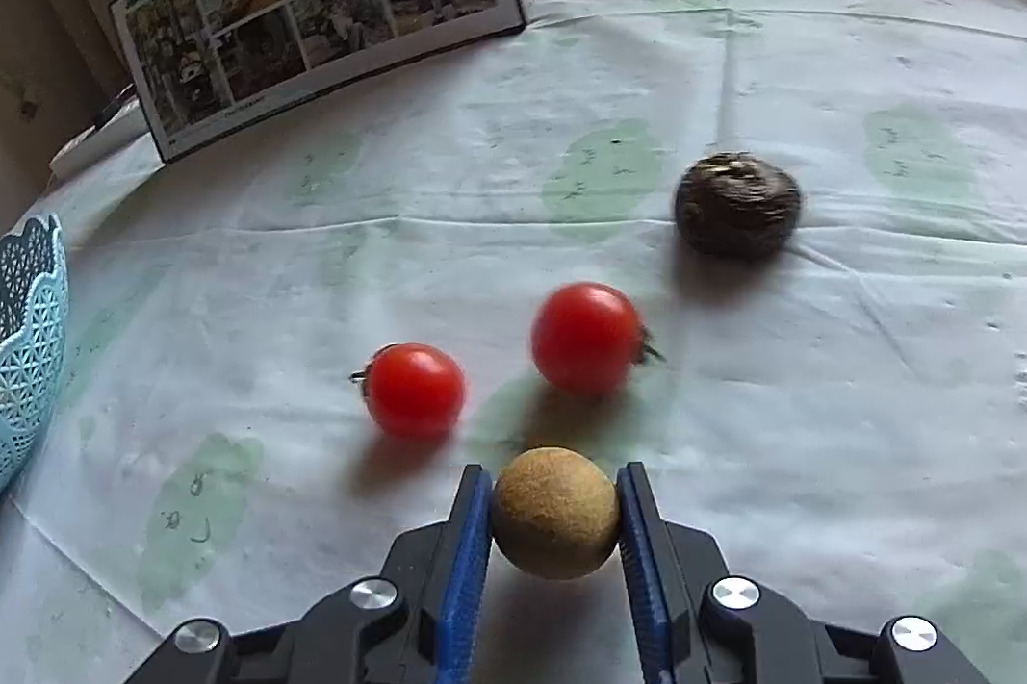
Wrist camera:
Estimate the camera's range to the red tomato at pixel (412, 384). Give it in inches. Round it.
It's 6 in away.
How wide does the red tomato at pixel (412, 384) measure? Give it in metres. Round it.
0.03 m wide.
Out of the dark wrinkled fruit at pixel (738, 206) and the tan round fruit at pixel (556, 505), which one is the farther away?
The dark wrinkled fruit lies farther out.
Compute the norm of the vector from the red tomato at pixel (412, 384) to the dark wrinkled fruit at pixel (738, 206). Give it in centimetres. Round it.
10 cm or so.
